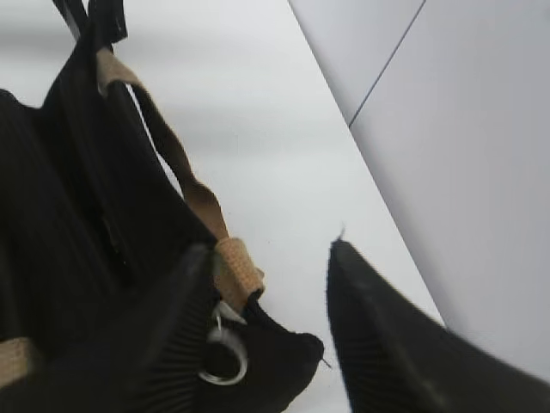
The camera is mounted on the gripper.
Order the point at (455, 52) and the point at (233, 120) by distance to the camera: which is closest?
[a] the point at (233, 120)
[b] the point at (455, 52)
b
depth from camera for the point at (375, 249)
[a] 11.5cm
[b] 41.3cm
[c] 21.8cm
b
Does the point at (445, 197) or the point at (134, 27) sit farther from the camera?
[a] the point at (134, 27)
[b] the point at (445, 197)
a
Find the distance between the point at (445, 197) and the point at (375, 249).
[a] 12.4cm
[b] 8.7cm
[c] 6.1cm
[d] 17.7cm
b
